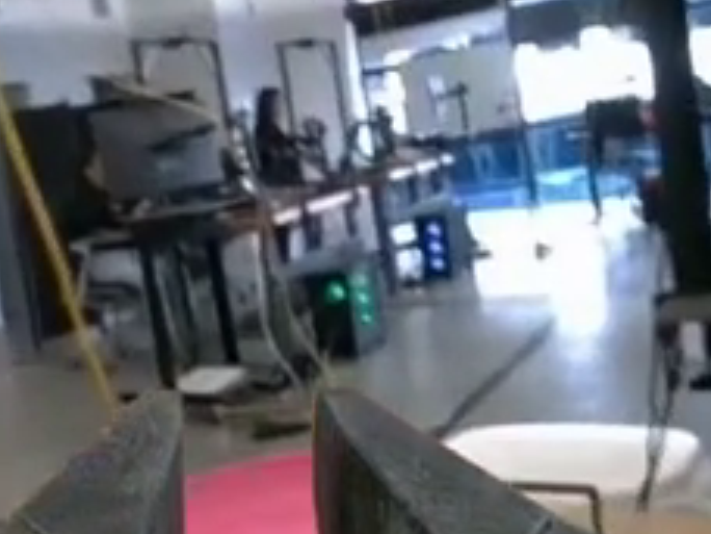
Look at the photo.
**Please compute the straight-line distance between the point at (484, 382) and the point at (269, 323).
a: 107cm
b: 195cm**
a: 107cm

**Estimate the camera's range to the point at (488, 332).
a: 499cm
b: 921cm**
a: 499cm

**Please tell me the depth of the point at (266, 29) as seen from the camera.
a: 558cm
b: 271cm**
a: 558cm

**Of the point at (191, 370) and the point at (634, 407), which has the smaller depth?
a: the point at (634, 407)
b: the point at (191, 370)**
a: the point at (634, 407)

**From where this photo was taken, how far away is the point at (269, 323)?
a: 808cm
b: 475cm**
b: 475cm

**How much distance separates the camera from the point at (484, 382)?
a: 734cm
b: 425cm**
b: 425cm

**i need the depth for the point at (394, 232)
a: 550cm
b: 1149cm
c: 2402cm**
a: 550cm

